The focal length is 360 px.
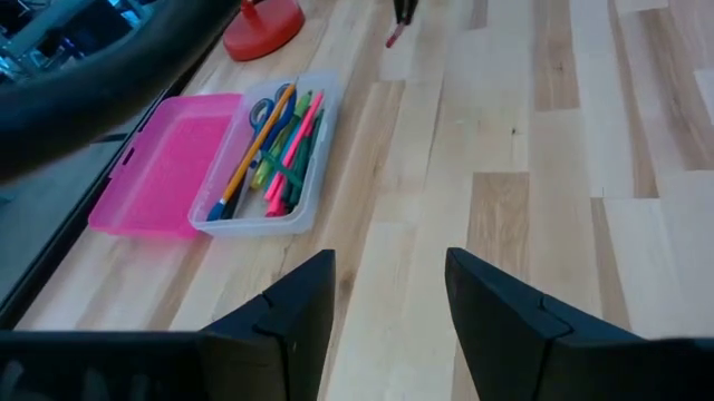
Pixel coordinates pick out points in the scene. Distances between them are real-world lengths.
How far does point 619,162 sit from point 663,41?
0.517ft

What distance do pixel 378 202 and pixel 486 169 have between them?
103 millimetres

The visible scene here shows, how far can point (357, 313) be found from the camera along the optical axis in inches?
11.40

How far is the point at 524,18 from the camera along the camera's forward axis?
1.414 feet

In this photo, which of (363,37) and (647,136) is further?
(363,37)

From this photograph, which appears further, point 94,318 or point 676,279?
point 94,318

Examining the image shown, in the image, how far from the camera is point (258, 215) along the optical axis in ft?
1.234

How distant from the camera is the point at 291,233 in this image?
13.99 inches

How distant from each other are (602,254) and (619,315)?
0.044m

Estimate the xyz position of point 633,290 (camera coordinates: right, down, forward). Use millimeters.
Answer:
(181, 57, 237)

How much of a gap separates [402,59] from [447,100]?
109 mm

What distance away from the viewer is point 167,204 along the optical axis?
438mm

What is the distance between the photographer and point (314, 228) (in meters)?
0.352

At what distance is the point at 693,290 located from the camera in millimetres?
226

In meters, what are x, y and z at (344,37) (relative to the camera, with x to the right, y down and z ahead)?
(-0.023, -0.251, 0.541)

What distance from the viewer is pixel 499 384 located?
0.074m
